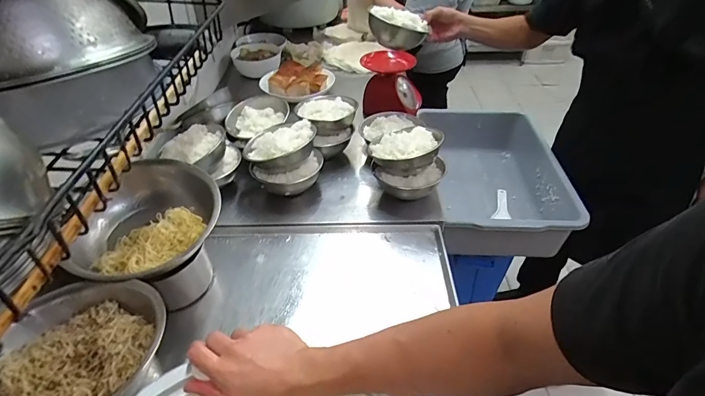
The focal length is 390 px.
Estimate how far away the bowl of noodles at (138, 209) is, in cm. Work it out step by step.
Endpoints: (189, 163), (98, 281)
True size ≈ 25.7 cm
Size in the image = √((189 - 98)² + (281 - 163)²) = 149 px
Depth = focal length · true size / size in the image = 390 · 25.7 / 149 = 67.3 cm
